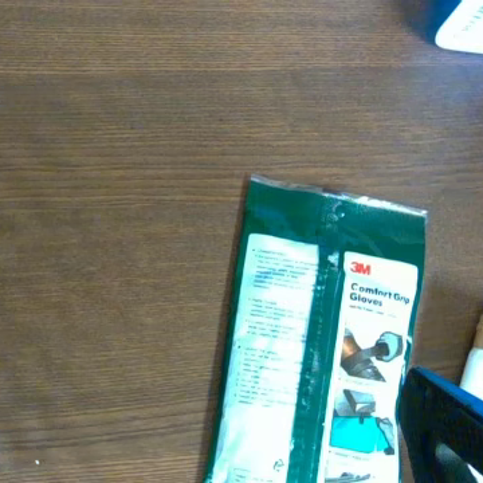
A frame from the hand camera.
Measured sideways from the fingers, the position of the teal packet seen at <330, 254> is 4.1 in right.
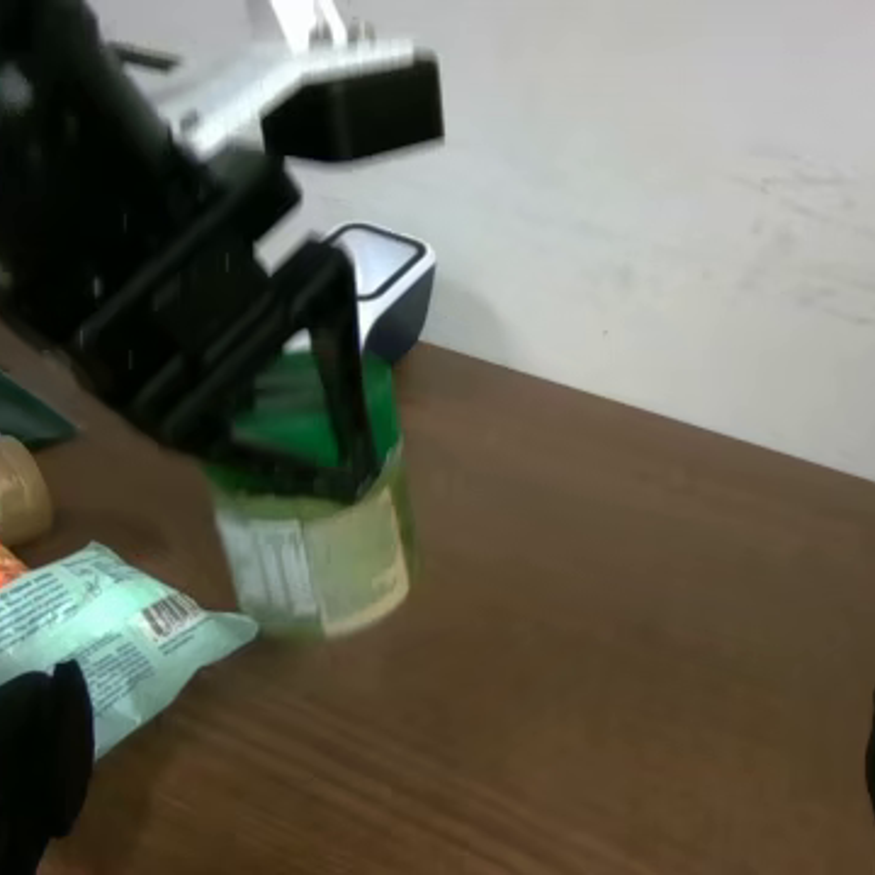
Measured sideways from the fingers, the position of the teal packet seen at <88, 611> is 5.4 in left.
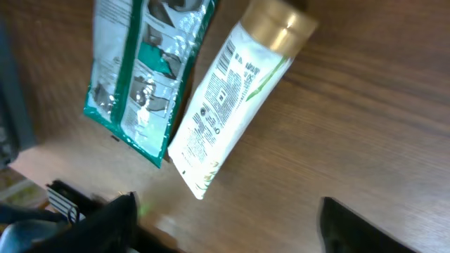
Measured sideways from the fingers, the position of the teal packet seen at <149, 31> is 2.8 in left.
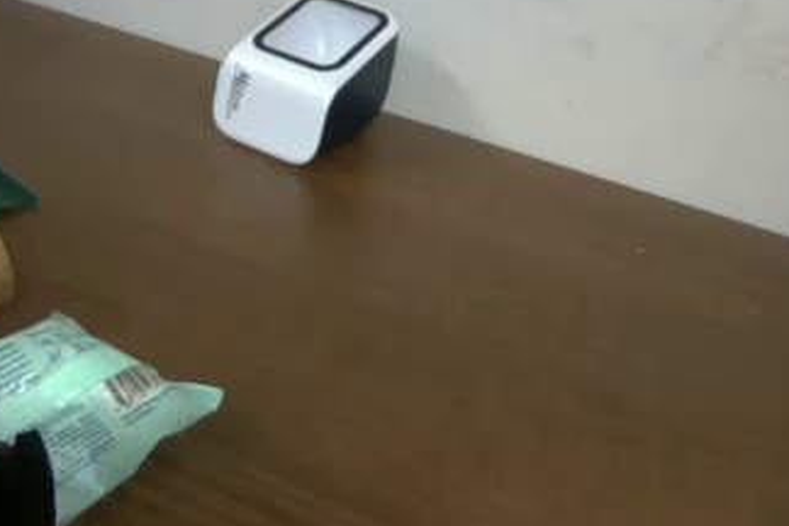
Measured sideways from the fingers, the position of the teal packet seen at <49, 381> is 5.4 in left.
